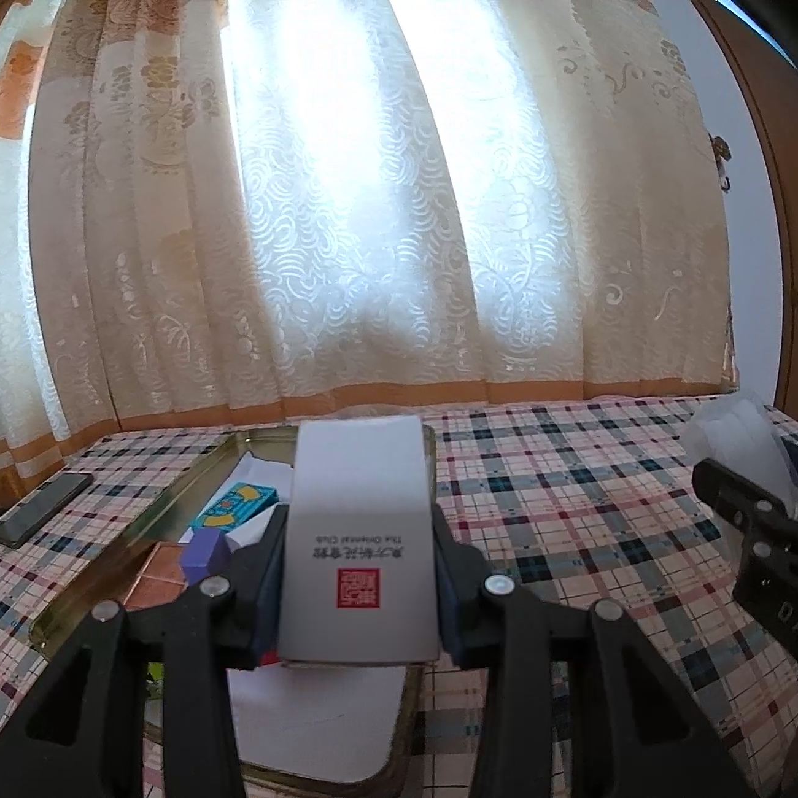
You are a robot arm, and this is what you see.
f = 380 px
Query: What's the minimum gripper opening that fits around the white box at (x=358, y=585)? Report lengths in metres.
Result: 0.039
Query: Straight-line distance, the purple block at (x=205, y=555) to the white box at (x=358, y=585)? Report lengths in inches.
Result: 5.8
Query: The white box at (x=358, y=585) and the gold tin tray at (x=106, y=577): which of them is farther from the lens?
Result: gold tin tray
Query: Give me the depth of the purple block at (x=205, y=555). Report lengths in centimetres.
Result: 19.9
